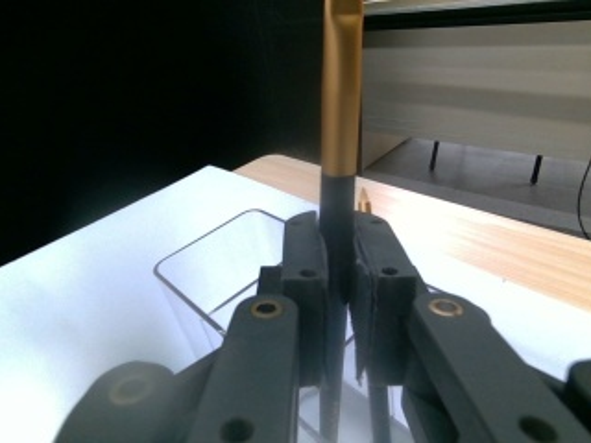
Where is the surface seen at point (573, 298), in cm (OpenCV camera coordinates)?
(18.9, 5.2, 26.9)

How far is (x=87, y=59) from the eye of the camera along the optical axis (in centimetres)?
109.6

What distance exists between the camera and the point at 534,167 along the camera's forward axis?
5.263ft

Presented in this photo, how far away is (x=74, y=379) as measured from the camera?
10.43 inches

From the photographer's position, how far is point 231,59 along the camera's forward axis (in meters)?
1.40

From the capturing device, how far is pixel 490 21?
849 mm

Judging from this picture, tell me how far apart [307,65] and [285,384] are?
4.534ft

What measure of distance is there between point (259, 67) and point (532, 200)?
43.89 inches

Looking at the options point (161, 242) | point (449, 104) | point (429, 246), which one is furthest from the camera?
point (449, 104)

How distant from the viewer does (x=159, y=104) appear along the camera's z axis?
1.26 meters

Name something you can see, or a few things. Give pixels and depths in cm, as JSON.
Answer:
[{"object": "pen", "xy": [340, 93], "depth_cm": 8.4}]

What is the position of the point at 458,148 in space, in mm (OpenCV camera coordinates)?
(797, -356, 1947)

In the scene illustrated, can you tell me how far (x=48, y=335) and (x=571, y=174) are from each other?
71.18 inches

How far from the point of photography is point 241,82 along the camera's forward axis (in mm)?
1446

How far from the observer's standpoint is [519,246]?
1.057 feet

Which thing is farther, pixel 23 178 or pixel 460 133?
pixel 460 133

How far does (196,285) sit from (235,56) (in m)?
1.38

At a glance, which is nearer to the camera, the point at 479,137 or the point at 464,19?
the point at 464,19
